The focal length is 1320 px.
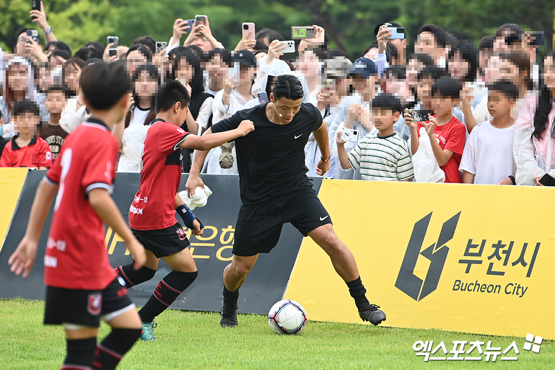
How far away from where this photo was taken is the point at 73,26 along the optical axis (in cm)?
5719

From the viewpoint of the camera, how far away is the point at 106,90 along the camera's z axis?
7.49 meters

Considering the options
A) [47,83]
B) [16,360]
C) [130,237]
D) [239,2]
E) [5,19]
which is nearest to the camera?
[130,237]

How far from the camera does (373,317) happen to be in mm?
12336

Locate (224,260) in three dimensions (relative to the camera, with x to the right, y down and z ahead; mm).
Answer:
(-626, 886, 15516)

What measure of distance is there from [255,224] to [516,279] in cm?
255

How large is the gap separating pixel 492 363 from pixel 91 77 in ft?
15.0

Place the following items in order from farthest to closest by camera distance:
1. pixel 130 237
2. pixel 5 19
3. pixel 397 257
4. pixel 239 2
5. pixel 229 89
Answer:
pixel 239 2 → pixel 5 19 → pixel 229 89 → pixel 397 257 → pixel 130 237

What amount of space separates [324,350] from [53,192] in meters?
4.24

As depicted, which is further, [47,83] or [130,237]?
[47,83]

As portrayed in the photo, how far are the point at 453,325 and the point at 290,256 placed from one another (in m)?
2.77

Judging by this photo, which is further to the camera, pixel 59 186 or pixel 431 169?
pixel 431 169

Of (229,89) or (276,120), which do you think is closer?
(276,120)

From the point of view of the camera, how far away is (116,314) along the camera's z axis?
7.77m

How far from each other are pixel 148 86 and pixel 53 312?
9.64 meters

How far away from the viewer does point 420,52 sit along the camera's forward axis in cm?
1720

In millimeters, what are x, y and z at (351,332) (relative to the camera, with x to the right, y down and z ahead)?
(717, 1431, 12875)

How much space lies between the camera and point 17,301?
1627 cm

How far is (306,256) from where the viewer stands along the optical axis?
14.6 m

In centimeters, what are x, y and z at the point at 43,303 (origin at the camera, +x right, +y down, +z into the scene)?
(-285, 144, 1614)

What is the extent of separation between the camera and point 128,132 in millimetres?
17422

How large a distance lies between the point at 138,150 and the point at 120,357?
9.67 metres

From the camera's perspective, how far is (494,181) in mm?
13984
